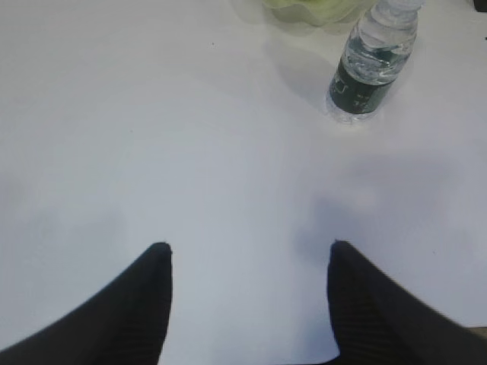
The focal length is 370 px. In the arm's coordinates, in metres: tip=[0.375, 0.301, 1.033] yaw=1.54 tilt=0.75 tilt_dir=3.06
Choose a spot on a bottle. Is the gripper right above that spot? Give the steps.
Bottle: at (377, 51)
Spot straight below the gripper: (233, 302)
Gap right in the picture ≈ 0.117 m
Gap up in the picture ≈ 0.202 m
Picture right, in the arm's axes = (cos(yaw), sin(yaw)) = (cos(1.54), sin(1.54)) = (0.031, 1.000)
Picture up, in the arm's axes = (-sin(yaw), cos(yaw)) = (-1.000, 0.031)
Move = gap right · picture right + gap up · picture up = 0.117 · (0.031, 1.000) + 0.202 · (-1.000, 0.031) = (-0.198, 0.123) m
New position = tip + move = (0.375, 0.301) + (-0.198, 0.123) = (0.177, 0.424) m
Distance to move = √((-0.198)² + 0.123²) = 0.233 m
Lined up (within 0.02 m)? 0.233 ≥ 0.02, so no
